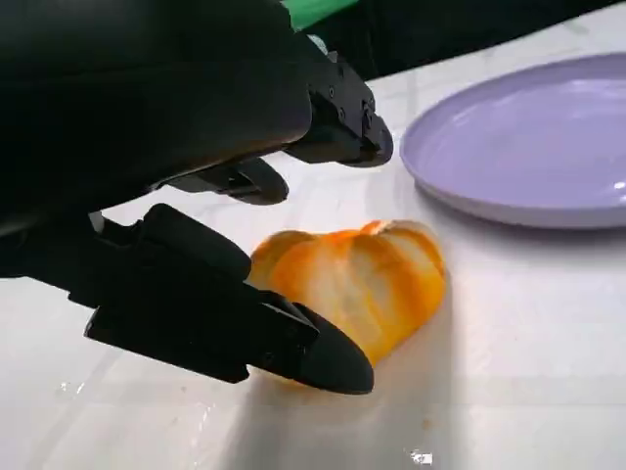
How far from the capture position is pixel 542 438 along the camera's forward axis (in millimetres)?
126

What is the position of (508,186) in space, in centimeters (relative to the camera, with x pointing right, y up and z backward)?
(11.6, 3.1, -23.4)

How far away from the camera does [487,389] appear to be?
14.5 cm

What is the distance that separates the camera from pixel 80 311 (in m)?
0.291

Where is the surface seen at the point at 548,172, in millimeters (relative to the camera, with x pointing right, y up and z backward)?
(140, 39, -233)

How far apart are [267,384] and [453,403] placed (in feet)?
0.274

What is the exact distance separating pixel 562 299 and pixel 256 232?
0.205 metres

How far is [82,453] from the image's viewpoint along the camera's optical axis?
0.184 metres

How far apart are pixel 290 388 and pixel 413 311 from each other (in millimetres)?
66

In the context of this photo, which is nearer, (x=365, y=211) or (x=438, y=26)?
(x=365, y=211)

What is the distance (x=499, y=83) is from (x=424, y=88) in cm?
14.2

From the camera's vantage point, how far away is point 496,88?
297 mm

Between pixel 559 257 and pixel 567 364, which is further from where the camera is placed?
pixel 559 257

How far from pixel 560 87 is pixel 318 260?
24.7 centimetres

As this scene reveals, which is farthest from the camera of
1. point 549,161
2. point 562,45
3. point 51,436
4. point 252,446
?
point 562,45

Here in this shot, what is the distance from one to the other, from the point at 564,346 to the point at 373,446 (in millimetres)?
84

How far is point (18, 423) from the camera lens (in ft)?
0.707

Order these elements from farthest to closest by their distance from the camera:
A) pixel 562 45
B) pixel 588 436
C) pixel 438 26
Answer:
pixel 438 26, pixel 562 45, pixel 588 436

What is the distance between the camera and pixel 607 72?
26.3cm

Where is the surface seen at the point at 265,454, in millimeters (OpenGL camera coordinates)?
(-21, -88, -153)

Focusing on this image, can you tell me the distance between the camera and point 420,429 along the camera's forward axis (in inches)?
5.59

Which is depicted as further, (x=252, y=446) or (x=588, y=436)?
(x=252, y=446)

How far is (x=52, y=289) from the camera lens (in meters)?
0.338
